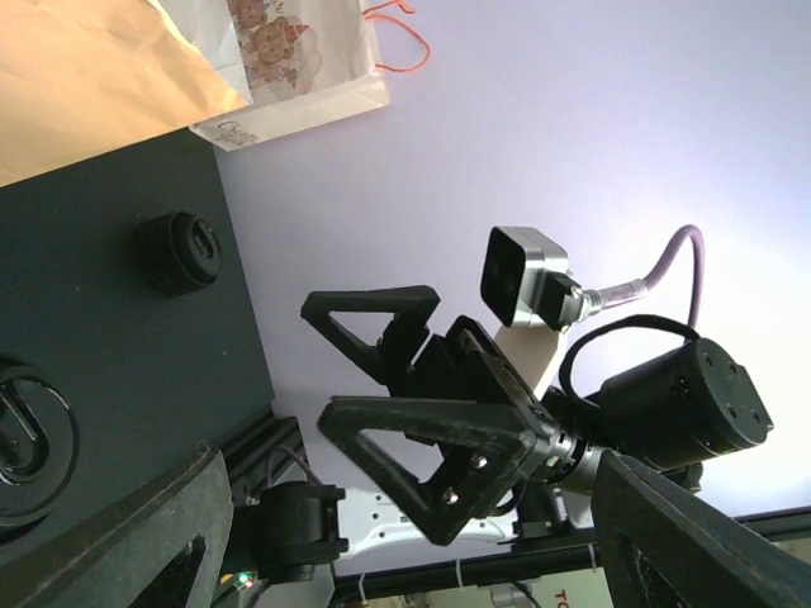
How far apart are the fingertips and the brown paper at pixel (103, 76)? about 0.150 m
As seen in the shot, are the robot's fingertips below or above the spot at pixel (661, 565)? above
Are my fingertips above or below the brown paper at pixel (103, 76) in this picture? below
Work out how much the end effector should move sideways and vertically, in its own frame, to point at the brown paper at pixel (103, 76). left 0.095 m; up 0.070 m
